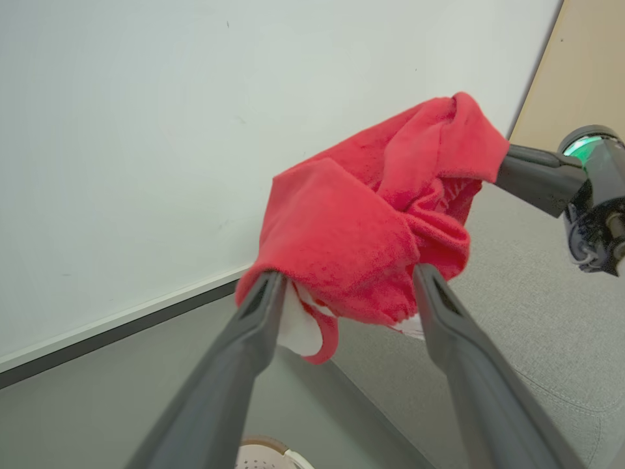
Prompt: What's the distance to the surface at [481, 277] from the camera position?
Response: The camera is 445 mm from the surface at [481, 277].

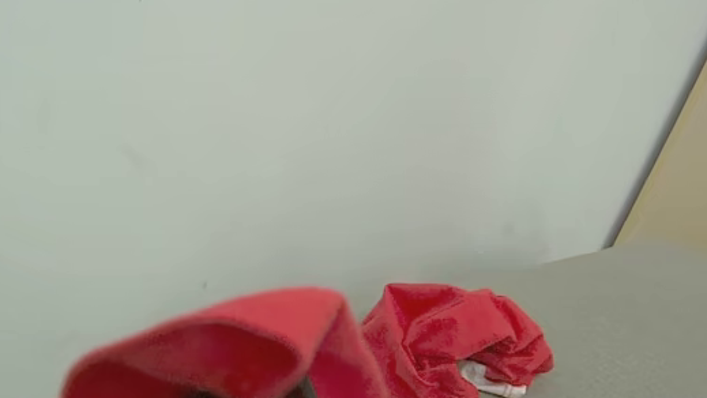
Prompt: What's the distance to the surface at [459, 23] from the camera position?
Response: The camera is 1036 mm from the surface at [459, 23].

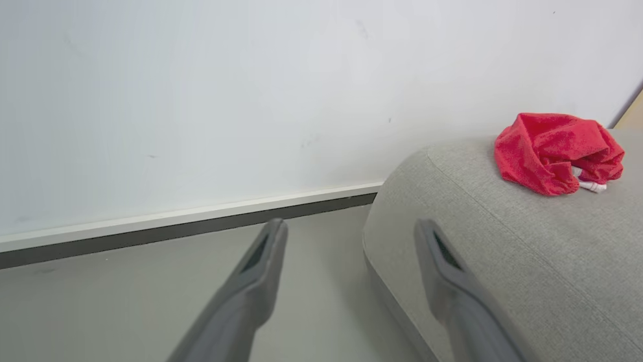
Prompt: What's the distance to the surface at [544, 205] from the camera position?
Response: The camera is 382 mm from the surface at [544, 205].

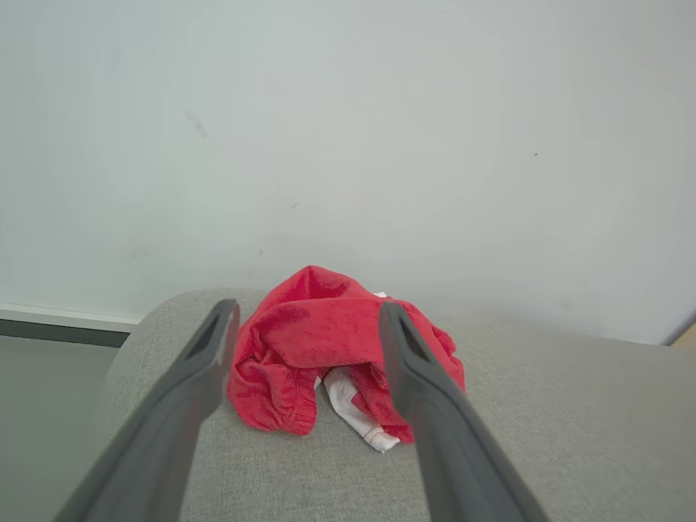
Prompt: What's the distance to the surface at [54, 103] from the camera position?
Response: The camera is 416 mm from the surface at [54, 103].

